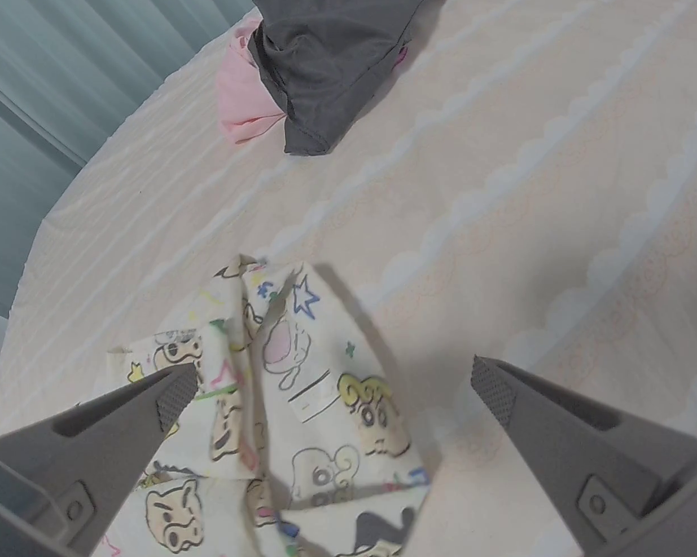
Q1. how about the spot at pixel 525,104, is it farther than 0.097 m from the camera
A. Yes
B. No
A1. A.

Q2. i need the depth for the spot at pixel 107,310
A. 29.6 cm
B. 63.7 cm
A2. A.

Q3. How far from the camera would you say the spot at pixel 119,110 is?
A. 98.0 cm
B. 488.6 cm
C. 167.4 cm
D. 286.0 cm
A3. A.

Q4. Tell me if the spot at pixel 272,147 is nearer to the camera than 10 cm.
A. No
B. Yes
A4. A.

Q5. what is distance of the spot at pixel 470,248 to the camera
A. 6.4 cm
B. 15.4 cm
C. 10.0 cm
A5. B.

